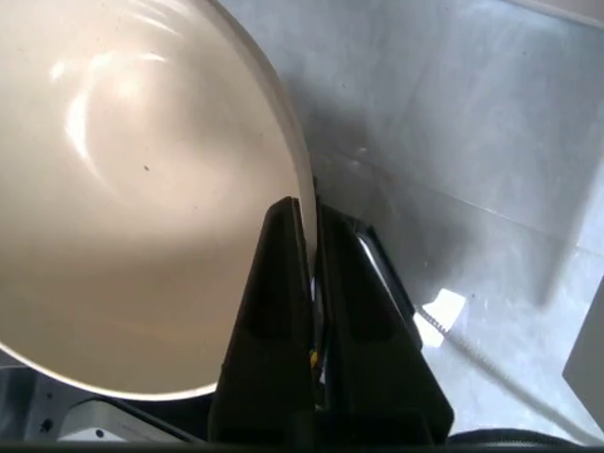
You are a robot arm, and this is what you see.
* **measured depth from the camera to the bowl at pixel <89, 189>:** 7.0 inches
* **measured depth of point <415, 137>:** 24.8 inches
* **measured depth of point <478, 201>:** 25.0 inches
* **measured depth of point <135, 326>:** 6.7 inches
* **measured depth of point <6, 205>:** 6.5 inches
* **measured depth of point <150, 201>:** 6.9 inches
